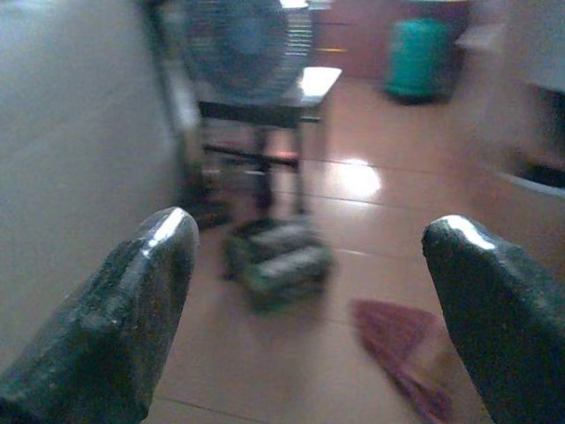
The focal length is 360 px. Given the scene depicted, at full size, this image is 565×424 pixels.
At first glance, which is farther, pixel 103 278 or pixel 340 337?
pixel 340 337

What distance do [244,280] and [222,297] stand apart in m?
0.084

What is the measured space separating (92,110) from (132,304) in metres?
0.857

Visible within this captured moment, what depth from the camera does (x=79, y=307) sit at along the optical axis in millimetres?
60

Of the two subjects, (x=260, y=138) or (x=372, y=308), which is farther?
(x=260, y=138)

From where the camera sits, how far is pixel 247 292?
0.941 m

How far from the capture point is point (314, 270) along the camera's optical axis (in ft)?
2.868

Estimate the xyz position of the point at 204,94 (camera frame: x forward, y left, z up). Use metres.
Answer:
(1.025, 0.227, 0.322)

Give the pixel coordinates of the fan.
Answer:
(249, 43)

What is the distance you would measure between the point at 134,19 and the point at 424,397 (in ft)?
3.636

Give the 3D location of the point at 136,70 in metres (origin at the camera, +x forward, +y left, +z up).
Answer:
(0.909, 0.375, 0.349)

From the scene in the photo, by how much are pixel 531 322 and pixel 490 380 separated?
0.020m

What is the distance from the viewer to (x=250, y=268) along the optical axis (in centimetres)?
86.5

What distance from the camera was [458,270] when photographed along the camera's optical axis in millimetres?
83

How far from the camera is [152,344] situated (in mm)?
72

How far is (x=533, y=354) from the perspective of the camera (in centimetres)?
6.3

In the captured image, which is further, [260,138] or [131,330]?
[260,138]

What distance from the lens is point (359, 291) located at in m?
0.950
